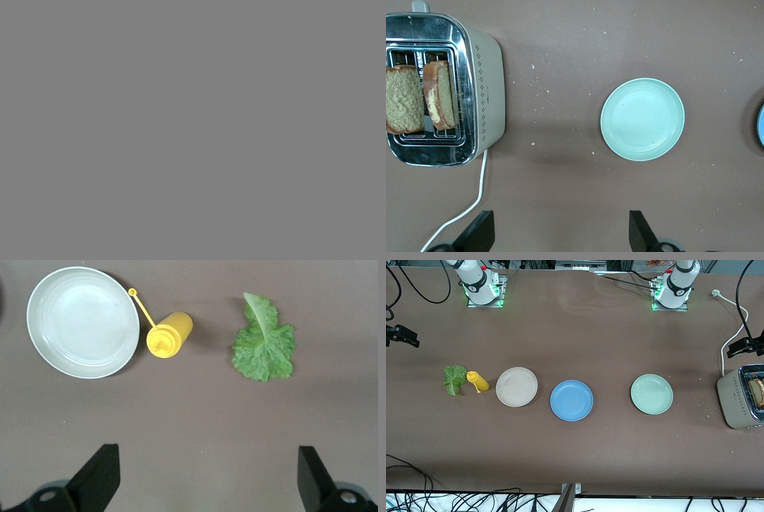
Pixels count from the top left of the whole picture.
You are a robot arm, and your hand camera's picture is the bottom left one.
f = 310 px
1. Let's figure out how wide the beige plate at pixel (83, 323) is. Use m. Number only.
0.197
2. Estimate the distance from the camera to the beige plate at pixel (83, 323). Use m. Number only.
0.550
